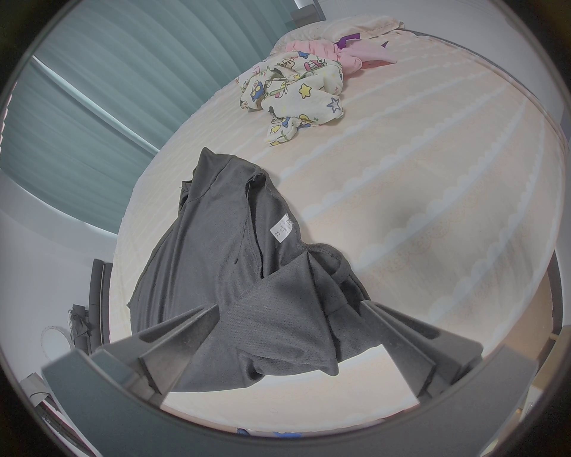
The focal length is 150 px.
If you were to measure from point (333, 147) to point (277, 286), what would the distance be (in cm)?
19.4

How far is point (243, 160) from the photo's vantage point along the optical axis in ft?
0.847

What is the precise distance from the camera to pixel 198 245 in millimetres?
248

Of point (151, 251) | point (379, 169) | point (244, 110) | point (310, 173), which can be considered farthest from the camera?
point (244, 110)

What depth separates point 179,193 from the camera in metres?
0.375

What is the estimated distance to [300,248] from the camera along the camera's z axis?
0.155 m

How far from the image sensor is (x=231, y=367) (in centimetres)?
14.5

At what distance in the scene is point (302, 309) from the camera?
123mm

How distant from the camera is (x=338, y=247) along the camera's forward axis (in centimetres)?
15.3

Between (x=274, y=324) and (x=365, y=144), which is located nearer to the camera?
(x=274, y=324)

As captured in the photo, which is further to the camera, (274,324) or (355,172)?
(355,172)

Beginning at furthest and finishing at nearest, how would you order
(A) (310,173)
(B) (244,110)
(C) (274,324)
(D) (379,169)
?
(B) (244,110) > (A) (310,173) > (D) (379,169) > (C) (274,324)

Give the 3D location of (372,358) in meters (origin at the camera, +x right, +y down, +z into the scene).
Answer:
(0.078, 0.116, 0.101)

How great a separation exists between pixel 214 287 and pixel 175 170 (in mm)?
498

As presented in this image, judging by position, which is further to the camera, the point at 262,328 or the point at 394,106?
the point at 394,106

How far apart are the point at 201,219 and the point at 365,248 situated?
0.269 m

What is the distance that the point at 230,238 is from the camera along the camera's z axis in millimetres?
217

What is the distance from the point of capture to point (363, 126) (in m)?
0.187

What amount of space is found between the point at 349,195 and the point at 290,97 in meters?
0.193

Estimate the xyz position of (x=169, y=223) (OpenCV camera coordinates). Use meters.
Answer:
(-0.298, -0.014, 0.341)

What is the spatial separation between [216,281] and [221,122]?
0.500 meters

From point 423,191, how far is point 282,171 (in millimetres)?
183

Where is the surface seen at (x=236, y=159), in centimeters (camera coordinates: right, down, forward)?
(-9.1, -13.1, 26.8)
